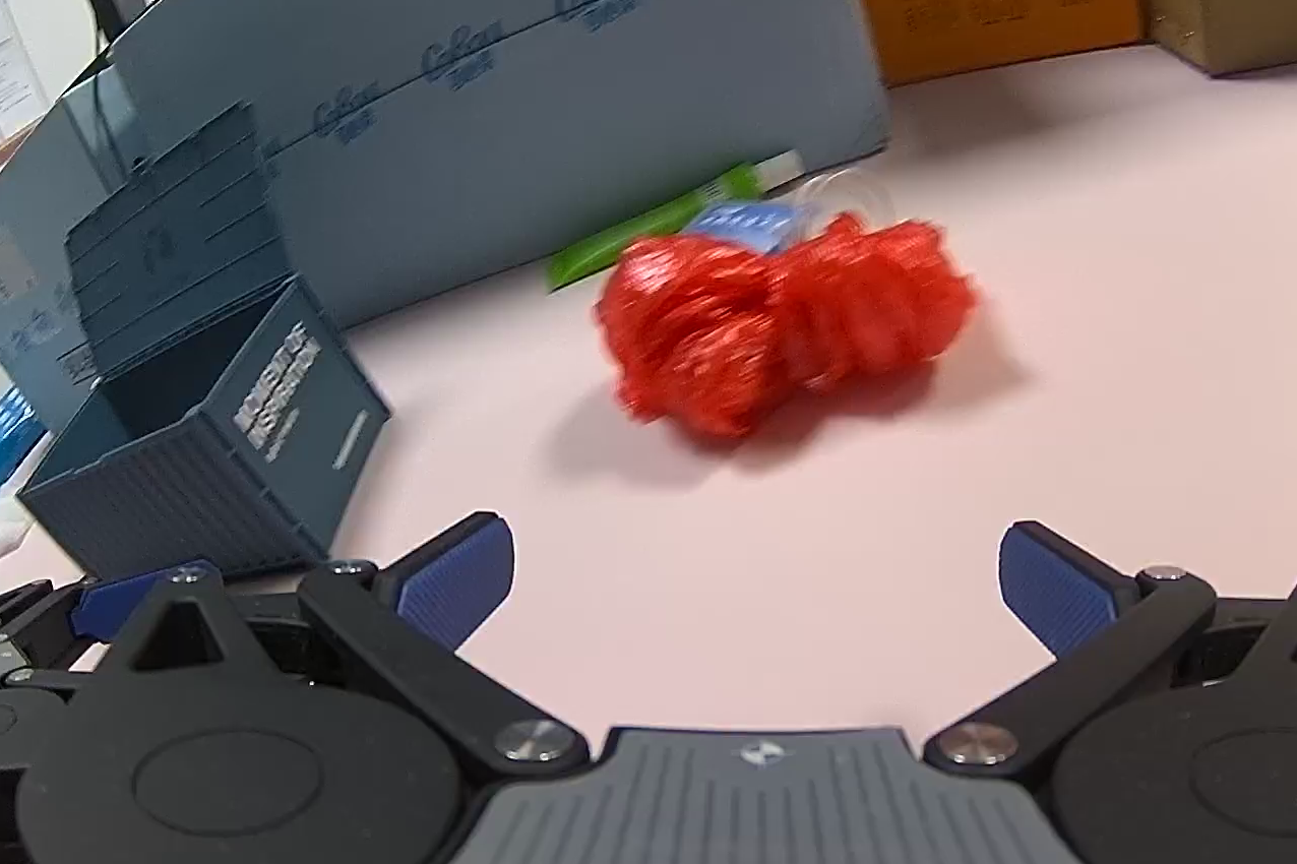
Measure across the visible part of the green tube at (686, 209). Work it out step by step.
Actual size: about 16.3 cm
Edge pixels: (547, 274), (799, 157)
Apparent size = sqrt((799 - 547)^2 + (274 - 157)^2) = 278 px
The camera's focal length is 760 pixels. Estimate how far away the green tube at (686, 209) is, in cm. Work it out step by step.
Distance = focal length * actual size / apparent size = 760 * 16.3 / 278 = 44.6 cm
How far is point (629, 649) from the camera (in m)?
0.217
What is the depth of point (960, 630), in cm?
18.8
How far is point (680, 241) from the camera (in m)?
0.280
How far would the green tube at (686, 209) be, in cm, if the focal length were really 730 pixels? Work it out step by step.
Distance = focal length * actual size / apparent size = 730 * 16.3 / 278 = 42.8 cm
